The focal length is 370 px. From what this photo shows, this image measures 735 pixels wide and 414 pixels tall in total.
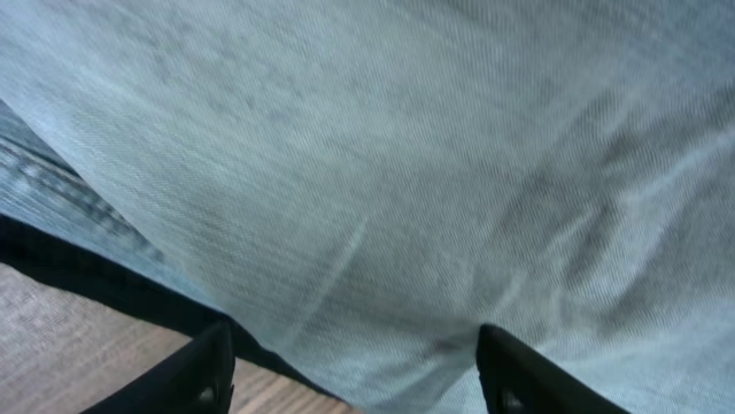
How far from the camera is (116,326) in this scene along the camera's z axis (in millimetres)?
123

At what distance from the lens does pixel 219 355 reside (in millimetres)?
84

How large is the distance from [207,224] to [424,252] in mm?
66

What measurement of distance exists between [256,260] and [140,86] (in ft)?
0.19

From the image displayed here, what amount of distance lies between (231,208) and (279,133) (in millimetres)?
26

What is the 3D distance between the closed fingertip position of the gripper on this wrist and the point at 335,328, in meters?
0.03

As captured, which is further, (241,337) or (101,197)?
(241,337)

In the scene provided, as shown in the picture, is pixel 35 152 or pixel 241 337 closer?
pixel 35 152

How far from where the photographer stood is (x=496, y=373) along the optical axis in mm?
83

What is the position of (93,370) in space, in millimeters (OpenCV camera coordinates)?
(-91, 55, 124)

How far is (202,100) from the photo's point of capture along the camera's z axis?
0.10m

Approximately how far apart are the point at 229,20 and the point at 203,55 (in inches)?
0.45

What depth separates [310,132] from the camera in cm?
10.7

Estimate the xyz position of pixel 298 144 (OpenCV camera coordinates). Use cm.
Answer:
(-1.9, -1.8, 10.7)

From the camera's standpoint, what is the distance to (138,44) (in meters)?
0.09

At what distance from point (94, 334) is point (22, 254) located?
0.108 feet

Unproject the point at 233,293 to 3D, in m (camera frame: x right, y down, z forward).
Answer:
(-0.041, 0.028, 0.118)

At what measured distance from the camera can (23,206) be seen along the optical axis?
10.2 cm

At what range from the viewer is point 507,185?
114mm

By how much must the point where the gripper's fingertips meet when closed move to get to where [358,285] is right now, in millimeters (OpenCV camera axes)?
(-1, -10, 23)

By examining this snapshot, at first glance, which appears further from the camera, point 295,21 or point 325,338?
point 325,338

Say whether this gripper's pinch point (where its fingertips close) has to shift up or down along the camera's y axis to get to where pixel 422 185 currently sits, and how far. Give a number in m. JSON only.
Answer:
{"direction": "up", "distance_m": 0.041}

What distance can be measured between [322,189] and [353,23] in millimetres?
46

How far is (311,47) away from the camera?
10.1 cm

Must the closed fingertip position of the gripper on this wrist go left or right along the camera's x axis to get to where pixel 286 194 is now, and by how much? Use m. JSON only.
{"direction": "left", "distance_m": 0.023}
